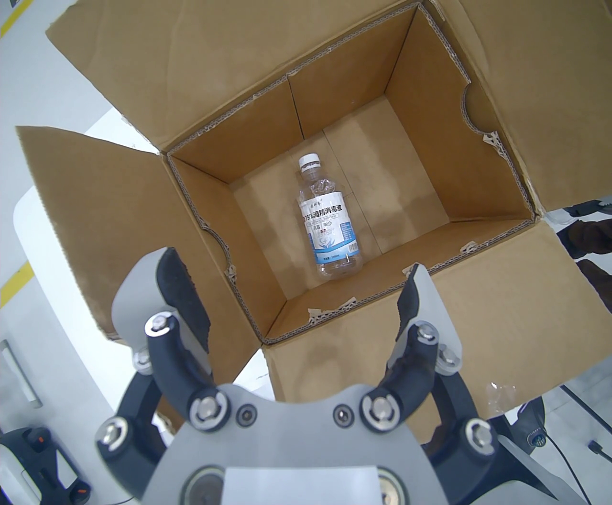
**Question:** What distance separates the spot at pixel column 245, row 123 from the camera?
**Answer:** 0.254 metres

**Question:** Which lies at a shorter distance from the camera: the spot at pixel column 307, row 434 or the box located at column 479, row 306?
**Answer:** the spot at pixel column 307, row 434

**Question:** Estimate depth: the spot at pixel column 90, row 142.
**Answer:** 0.167 metres

